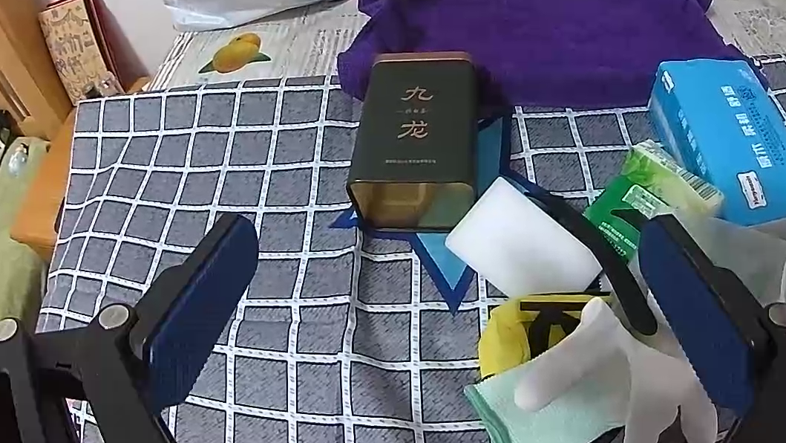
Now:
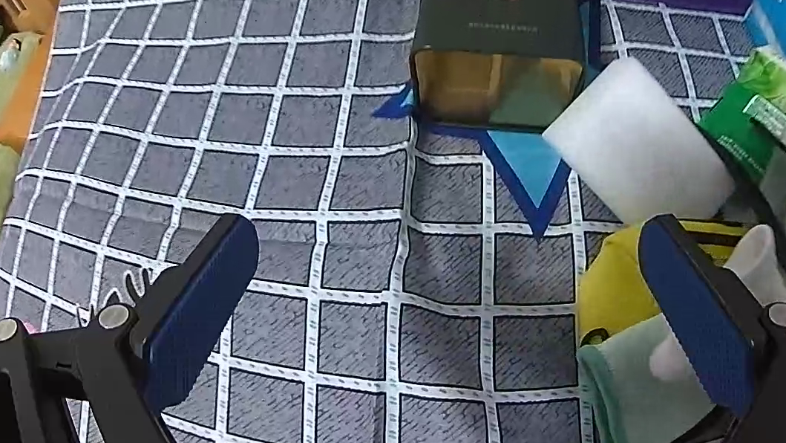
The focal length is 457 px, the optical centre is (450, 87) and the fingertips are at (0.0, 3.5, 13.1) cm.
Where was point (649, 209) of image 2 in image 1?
[528, 290]
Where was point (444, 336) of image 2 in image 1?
[382, 383]
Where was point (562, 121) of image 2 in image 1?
[458, 230]
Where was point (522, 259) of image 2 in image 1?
[441, 328]
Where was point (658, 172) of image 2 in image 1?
[536, 261]
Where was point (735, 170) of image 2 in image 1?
[605, 252]
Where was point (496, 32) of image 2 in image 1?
[406, 165]
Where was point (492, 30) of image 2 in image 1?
[403, 164]
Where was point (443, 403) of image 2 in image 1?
[382, 429]
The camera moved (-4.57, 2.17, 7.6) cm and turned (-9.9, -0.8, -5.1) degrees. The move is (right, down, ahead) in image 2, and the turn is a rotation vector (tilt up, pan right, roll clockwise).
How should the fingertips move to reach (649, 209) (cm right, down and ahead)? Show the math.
Same point in image 1: (528, 290)
Lens distortion: too large to triangulate
Depth ~ 17.3 cm
Right of the camera ~ 8.3 cm
Down from the camera ~ 5.1 cm
From the fingertips = (right, down, depth) - fingertips = (8.3, 5.1, 17.3) - (0.0, 3.5, 13.1) = (8.3, 1.6, 4.2) cm
Would the fingertips close on that exact spot? no
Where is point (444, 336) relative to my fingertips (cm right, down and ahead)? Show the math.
Same point in image 1: (382, 383)
Lens distortion: too large to triangulate
Depth ~ 17.0 cm
Right of the camera ~ -0.2 cm
Down from the camera ~ 10.3 cm
From the fingertips = (right, down, depth) - fingertips = (-0.2, 10.3, 17.0) - (0.0, 3.5, 13.1) = (-0.2, 6.8, 3.9) cm
Would the fingertips close on that exact spot? no
